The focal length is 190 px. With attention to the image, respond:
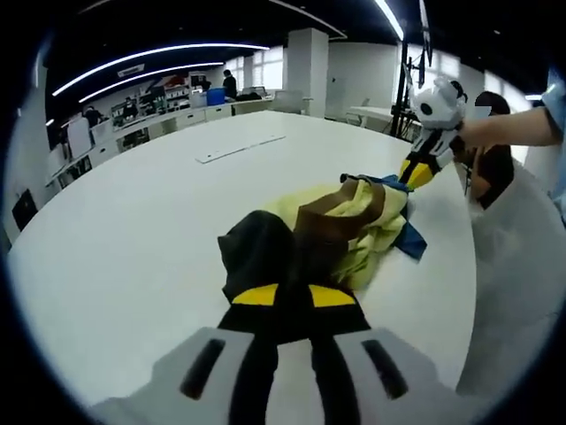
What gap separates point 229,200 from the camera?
0.282m

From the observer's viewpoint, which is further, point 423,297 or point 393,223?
point 393,223

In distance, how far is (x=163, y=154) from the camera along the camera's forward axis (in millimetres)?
487

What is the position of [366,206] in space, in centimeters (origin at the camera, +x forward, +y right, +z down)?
(17.5, 7.5, -0.2)

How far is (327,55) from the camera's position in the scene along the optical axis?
11.471 ft

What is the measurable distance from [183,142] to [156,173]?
27.7 cm

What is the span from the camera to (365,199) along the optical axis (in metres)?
0.186

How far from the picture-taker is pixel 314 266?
13.1 cm

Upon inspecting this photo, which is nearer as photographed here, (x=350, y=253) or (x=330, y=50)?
(x=350, y=253)

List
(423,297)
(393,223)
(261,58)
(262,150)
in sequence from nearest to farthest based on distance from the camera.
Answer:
(423,297), (393,223), (262,150), (261,58)

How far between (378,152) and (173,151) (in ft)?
2.129

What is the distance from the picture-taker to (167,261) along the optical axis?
0.179m

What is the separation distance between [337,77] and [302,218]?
5.408 m

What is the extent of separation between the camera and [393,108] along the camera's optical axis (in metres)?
0.835

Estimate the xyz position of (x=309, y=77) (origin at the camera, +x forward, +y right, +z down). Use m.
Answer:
(3.552, 0.436, -3.040)

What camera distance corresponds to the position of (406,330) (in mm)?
121

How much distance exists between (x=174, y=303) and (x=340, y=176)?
0.340 metres

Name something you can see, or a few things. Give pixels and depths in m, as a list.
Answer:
- thin pale strip [239, 148]: 0.481 m
- white round table [133, 239]: 0.198 m
